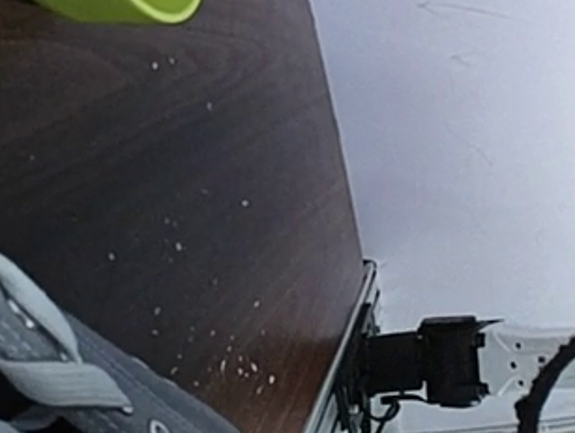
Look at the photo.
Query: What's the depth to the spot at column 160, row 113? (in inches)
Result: approx. 11.9 inches
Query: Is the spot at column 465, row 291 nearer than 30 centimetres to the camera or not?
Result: no
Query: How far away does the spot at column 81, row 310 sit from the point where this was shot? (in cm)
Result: approx. 22.0 centimetres
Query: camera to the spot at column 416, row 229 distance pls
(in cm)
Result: approx. 80.3 centimetres
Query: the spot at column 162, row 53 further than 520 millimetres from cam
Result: no
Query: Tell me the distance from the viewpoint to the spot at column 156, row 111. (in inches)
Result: approx. 11.8 inches
